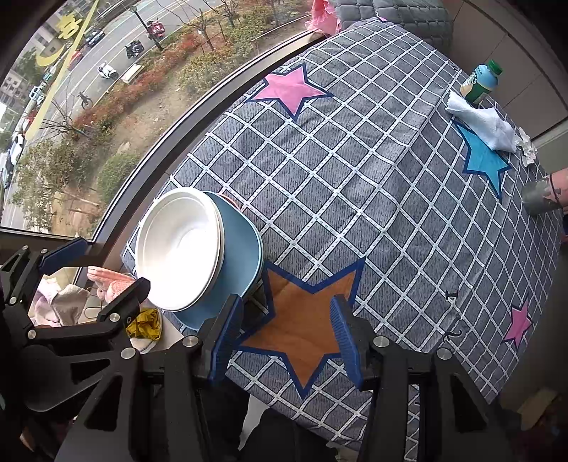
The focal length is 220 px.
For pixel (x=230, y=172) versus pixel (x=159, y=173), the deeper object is pixel (x=159, y=173).
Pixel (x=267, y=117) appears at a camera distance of 26 cm.
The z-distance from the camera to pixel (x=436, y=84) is 25 cm.
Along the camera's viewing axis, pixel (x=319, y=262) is 25 cm out.
